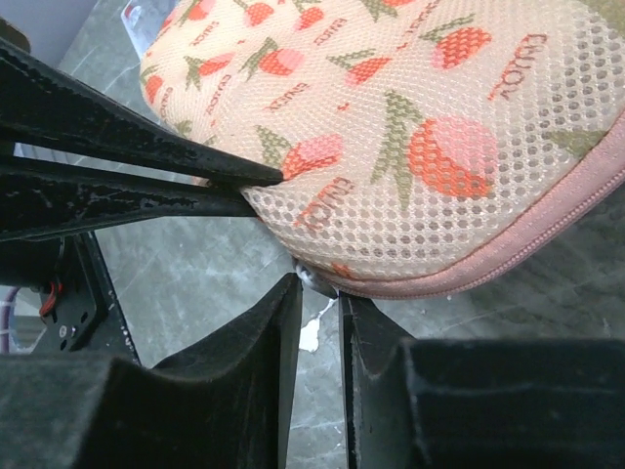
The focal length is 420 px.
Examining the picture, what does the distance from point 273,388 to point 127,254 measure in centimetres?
31.5

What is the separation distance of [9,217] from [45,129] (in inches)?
0.71

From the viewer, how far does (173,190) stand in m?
0.106

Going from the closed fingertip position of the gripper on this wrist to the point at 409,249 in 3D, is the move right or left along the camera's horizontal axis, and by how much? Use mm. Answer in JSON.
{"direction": "right", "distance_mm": 21}

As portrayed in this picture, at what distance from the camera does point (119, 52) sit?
454 mm

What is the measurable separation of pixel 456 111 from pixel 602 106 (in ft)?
0.112

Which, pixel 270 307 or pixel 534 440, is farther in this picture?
pixel 270 307

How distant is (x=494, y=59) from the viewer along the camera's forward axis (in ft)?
0.377

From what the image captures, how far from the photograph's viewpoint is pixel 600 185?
0.312 feet

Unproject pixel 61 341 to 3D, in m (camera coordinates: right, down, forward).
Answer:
(-0.218, 0.093, 0.378)

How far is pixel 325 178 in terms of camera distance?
12.0 centimetres

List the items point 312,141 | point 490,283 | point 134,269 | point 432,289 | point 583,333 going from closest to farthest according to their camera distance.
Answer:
point 432,289, point 312,141, point 583,333, point 490,283, point 134,269

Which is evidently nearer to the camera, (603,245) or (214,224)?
(603,245)

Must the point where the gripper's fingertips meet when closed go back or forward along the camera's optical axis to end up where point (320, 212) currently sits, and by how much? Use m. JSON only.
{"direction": "back", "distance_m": 0.036}

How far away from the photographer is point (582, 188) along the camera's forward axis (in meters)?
0.095

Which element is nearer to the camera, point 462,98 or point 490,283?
point 462,98

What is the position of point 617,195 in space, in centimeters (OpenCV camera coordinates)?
(12.6, -1.6, 16.7)

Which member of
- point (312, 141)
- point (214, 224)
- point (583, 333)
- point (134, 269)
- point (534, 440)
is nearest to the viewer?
point (534, 440)

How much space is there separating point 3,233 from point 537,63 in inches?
5.03

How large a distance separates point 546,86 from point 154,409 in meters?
0.111

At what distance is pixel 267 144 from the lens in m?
0.145

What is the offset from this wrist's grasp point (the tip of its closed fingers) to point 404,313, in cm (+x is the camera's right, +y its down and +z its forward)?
(4.4, 2.1, 6.0)

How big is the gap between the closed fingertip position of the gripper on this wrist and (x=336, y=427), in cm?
10.7

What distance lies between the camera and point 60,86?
0.279 ft

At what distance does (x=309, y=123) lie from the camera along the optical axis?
14.3cm

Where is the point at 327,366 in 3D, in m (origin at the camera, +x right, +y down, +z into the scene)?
(0.008, 0.071, 0.229)

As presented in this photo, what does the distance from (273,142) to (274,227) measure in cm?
3.9
